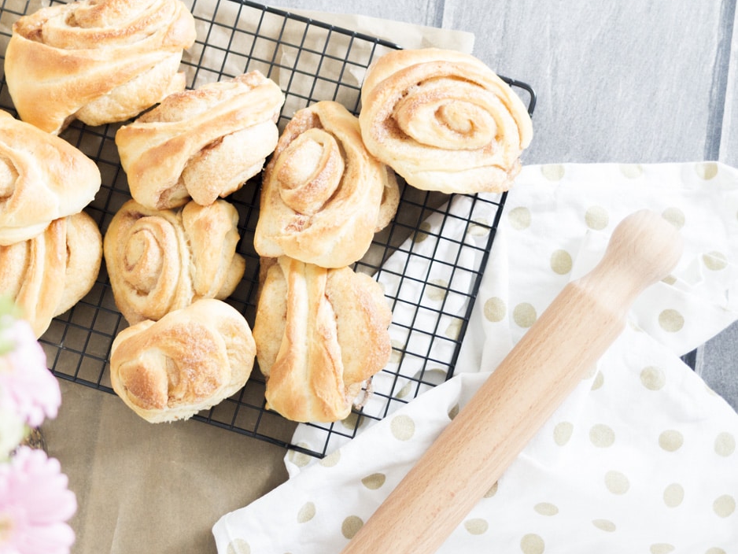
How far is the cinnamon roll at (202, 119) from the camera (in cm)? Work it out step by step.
Edges: (117, 147), (284, 99)
Real size ≈ 10.9 cm
Apparent size = √((284 - 117)² + (147 - 99)²) = 174 px
Focal length ≈ 1890 px
Distance from the camera = focal length · real size / apparent size = 1890 · 10.9 / 174 = 118.4 cm
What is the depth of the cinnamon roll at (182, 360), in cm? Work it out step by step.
Edges: (113, 389), (252, 336)
Real size ≈ 9.3 cm
Apparent size = √((252 - 113)² + (389 - 336)²) = 149 px
Distance from the camera = focal length · real size / apparent size = 1890 · 9.3 / 149 = 118.0 cm
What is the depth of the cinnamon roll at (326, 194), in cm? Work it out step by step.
Edges: (327, 101), (327, 268)
Real size ≈ 10.5 cm
Apparent size = 268 - 101 = 167 px
Distance from the camera = focal length · real size / apparent size = 1890 · 10.5 / 167 = 118.8 cm
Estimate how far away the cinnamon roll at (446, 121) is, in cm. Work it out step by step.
Edges: (359, 122), (532, 122)
Real size ≈ 10.8 cm
Apparent size = 532 - 359 = 173 px
Distance from the camera = focal length · real size / apparent size = 1890 · 10.8 / 173 = 118.0 cm
